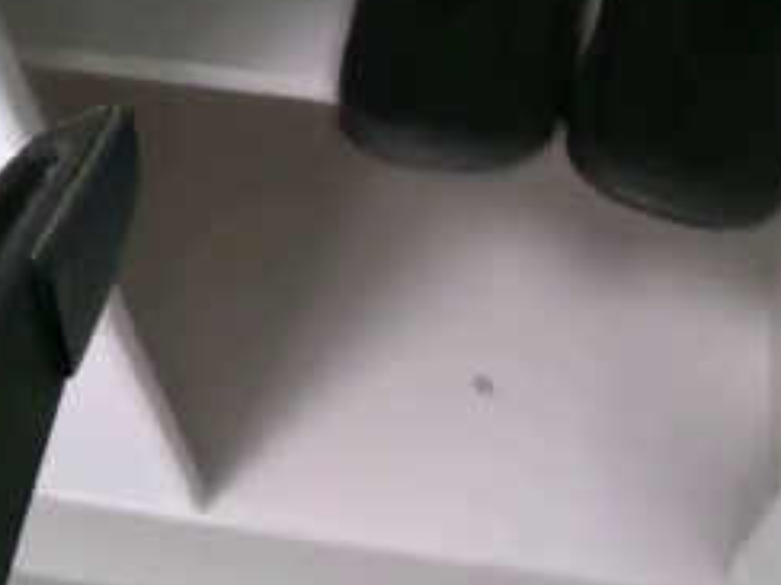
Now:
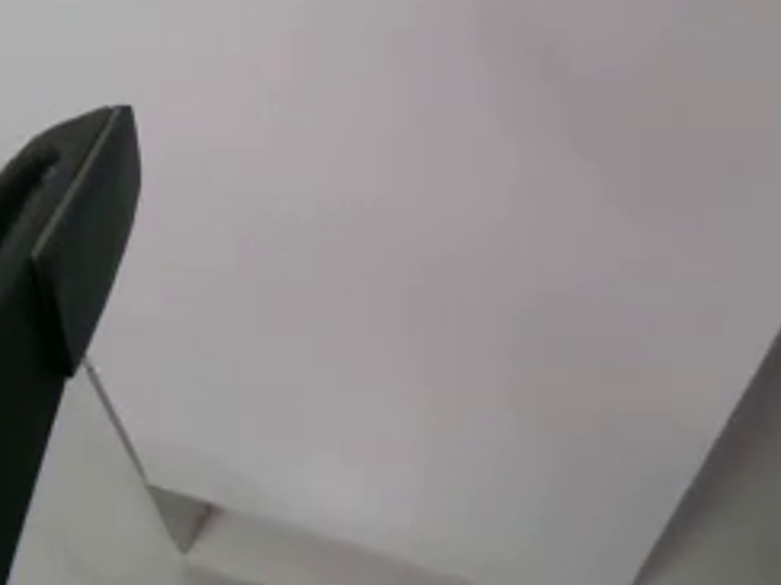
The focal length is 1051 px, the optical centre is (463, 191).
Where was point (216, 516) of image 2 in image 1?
out of view
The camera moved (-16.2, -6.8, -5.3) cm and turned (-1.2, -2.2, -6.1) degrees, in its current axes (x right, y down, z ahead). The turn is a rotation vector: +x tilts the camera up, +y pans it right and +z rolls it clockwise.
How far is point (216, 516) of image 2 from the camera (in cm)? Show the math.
In image 1: out of view, so can't triangulate
Depth ≈ 59.3 cm
